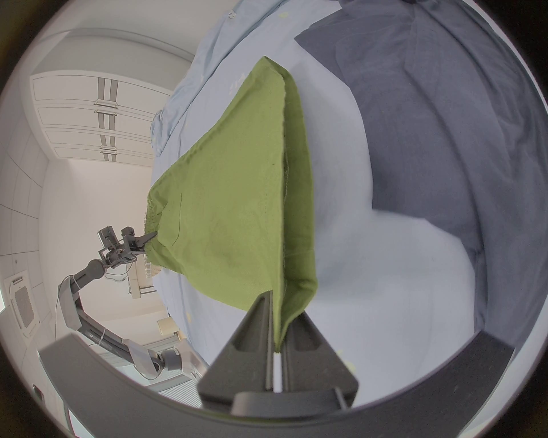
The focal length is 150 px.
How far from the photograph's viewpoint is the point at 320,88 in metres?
0.122

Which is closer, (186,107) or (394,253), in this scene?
(394,253)

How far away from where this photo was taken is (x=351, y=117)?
0.347ft

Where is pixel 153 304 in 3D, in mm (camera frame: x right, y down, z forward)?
(-2543, 1807, 2289)

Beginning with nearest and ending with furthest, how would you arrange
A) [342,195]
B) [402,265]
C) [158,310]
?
[402,265]
[342,195]
[158,310]

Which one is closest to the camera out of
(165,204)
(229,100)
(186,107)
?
(229,100)

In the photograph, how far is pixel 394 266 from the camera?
86 millimetres

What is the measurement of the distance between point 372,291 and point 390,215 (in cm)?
6.0

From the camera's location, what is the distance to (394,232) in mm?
87

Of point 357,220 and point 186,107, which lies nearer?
point 357,220

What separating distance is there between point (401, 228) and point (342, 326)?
0.096m

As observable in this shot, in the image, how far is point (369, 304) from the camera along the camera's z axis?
9.5 cm

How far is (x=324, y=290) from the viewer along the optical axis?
4.73 inches

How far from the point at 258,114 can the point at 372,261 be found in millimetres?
201

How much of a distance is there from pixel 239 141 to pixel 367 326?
0.248 m

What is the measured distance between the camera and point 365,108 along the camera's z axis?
94 mm

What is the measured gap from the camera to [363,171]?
0.102 metres

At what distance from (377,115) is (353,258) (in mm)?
117

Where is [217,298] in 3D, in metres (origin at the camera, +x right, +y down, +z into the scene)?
(-0.091, 0.129, 0.213)

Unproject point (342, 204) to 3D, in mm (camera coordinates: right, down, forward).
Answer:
(56, -12, 114)

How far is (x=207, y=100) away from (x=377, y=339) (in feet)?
1.819

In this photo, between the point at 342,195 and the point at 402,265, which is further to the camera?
the point at 342,195

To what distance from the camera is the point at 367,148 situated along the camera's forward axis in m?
0.099
